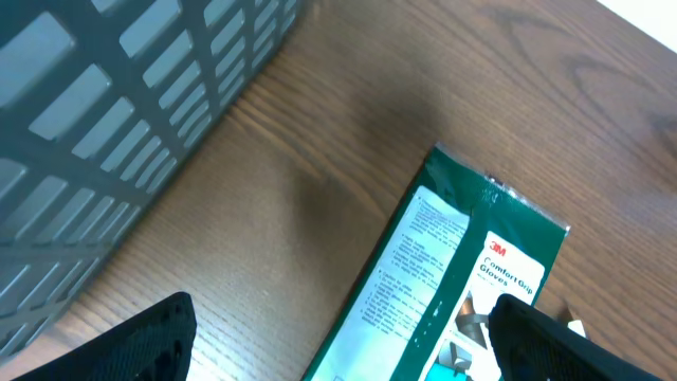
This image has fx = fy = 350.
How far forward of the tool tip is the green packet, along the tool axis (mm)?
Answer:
159
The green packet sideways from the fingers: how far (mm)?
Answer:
103 to the right
